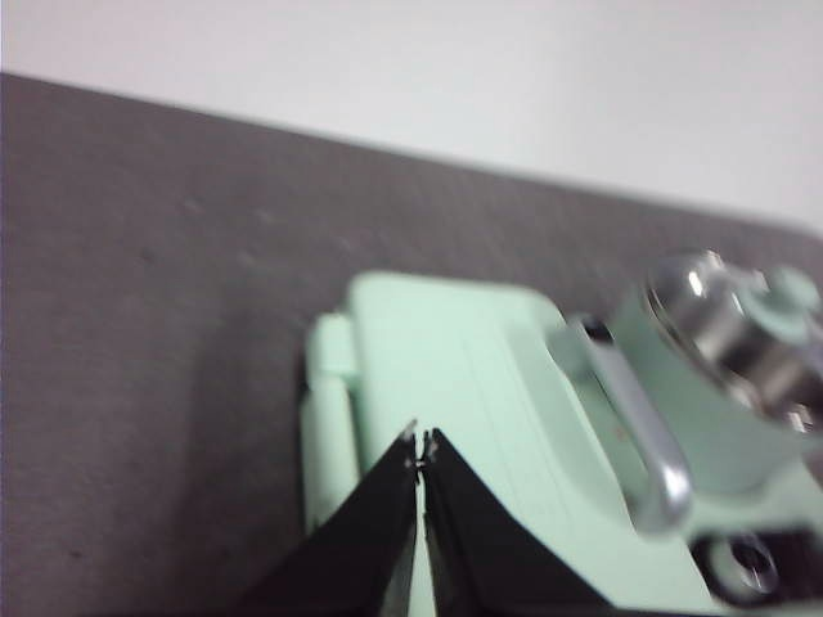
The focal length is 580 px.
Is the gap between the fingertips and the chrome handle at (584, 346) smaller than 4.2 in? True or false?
False

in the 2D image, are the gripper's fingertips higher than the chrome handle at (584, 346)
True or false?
False

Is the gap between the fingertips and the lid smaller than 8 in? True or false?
False

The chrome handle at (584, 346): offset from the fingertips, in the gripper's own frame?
Right: 3.9 in, down: 3.0 in and forward: 8.9 in

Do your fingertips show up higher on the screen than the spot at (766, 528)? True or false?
True

